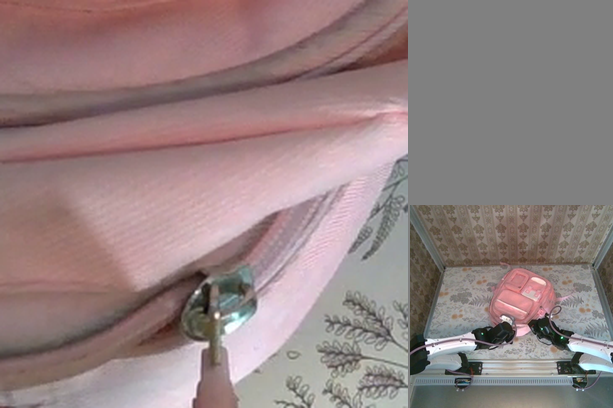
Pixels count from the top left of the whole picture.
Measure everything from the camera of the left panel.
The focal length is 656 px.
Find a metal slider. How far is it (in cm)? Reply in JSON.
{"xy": [220, 303], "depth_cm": 11.1}
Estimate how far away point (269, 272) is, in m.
0.12
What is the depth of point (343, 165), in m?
0.11
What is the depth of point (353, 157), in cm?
11.3
